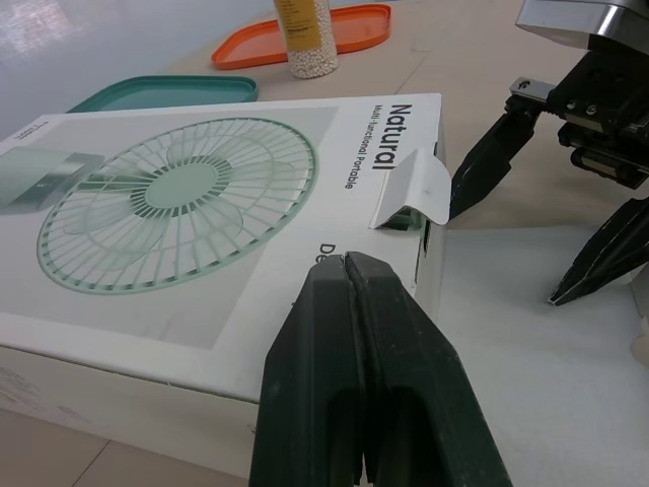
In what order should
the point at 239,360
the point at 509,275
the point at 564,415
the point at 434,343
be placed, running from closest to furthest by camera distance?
the point at 434,343 < the point at 239,360 < the point at 564,415 < the point at 509,275

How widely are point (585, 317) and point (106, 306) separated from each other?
18.2cm

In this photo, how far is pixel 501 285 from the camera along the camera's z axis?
18.7cm

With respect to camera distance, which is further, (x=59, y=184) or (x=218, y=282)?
(x=59, y=184)

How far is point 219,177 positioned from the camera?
0.492 ft

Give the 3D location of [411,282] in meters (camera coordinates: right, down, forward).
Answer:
(0.023, 0.010, 0.108)

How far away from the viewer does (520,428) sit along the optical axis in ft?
0.470

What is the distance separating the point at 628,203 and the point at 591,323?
0.051 meters

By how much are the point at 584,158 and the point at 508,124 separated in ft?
0.130

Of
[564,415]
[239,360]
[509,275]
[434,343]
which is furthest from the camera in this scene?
[509,275]

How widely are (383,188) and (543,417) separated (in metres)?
0.102

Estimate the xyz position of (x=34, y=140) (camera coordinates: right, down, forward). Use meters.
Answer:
(-0.151, -0.055, 0.205)

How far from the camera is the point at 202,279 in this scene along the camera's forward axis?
115mm

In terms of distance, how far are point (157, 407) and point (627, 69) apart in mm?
208

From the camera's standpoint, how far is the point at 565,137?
19.7 cm

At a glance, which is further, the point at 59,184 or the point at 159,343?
the point at 59,184

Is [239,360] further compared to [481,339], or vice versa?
[481,339]

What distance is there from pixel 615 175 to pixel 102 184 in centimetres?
22.4

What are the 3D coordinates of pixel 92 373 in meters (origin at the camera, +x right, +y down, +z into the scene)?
(-0.065, 0.036, 0.111)

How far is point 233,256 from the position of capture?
0.394 feet

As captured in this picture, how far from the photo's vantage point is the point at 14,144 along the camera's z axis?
0.207 m

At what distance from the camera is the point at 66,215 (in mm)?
150

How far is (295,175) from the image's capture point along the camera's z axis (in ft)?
0.471
